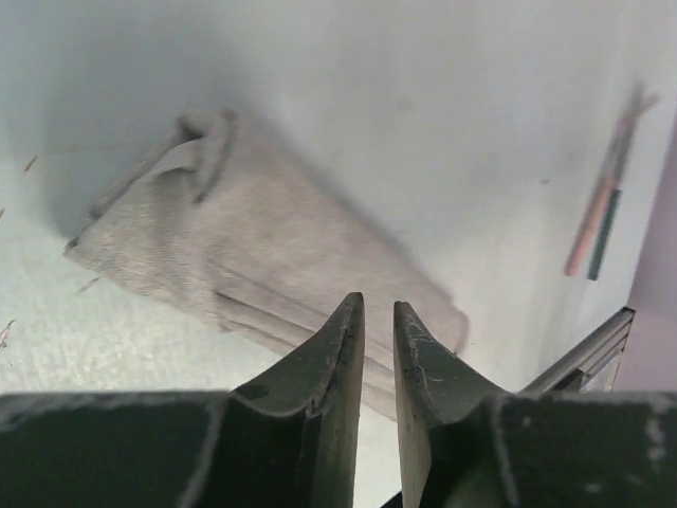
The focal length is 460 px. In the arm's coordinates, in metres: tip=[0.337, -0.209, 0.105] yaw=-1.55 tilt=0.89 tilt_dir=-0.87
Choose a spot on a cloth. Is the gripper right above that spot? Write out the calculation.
Cloth: pixel (217, 233)
Spot straight below the gripper: (245, 246)
Error right in the picture ≈ -0.013 m
Error up in the picture ≈ 0.009 m
Picture right, in the arm's axes = (cos(yaw), sin(yaw)) = (cos(-1.55), sin(-1.55)) = (0.021, -1.000)
Picture up, in the arm's axes = (-sin(yaw), cos(yaw)) = (1.000, 0.021)
Move = error right × picture right + error up × picture up = -0.013 × (0.021, -1.000) + 0.009 × (1.000, 0.021) = (0.009, 0.013) m
Goal = tip + move = (0.337, -0.209) + (0.009, 0.013) = (0.346, -0.196) m
Distance to move = √(0.009² + 0.013²) = 0.016 m
Lined up (within 0.02 m)? 0.016 < 0.02, so yes
